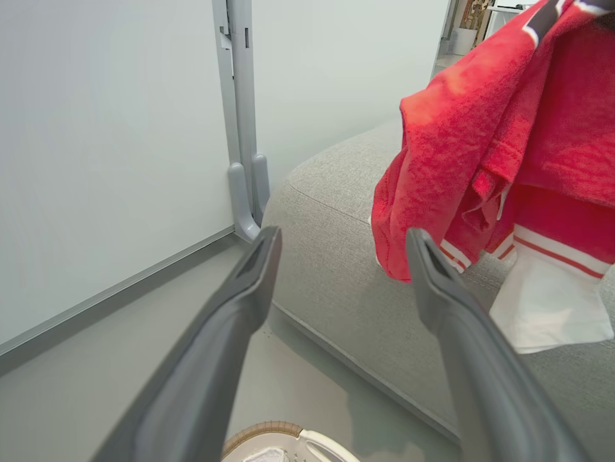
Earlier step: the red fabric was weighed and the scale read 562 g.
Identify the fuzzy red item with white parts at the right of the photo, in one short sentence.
It is a piece of soft red fabric, such as a towel or garment, with white parts.

For this image, determine the depth of the spot at (565, 128). Measure in mm. No need to be exact. Answer in a sentence.
I'd estimate 168 millimeters.

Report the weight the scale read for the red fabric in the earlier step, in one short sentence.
The scale read 562 g.

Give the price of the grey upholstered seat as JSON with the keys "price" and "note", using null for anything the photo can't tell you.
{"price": null, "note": "The photo does not show what the seat cost."}

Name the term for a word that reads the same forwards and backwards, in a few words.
A palindrome

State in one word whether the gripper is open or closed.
Open

Along the optical axis, what's the offset from the seat at (334, 186) to the surface at (269, 66) in mm? No need to be exact. Answer in a sentence.
The surface at (269, 66) is farther by 250 millimeters.

